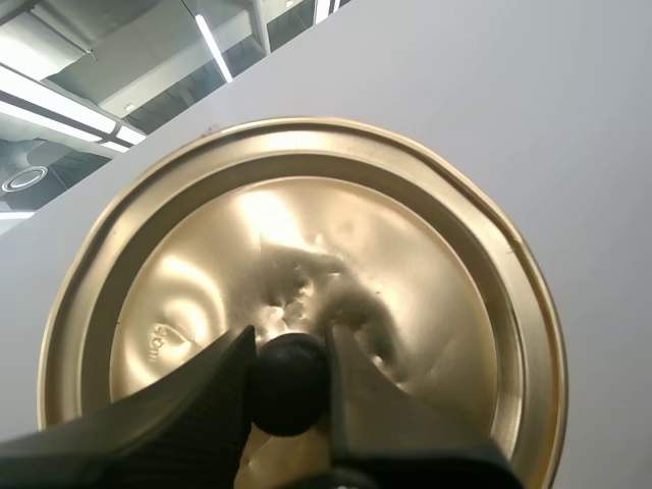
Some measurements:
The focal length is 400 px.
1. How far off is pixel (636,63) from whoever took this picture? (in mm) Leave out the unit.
386
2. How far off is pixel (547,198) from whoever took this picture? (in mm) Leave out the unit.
367
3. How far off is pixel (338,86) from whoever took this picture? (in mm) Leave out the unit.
398
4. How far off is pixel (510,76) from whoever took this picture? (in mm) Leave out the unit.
391
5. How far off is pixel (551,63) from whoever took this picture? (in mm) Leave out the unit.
391
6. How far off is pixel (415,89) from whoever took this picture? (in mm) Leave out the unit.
393
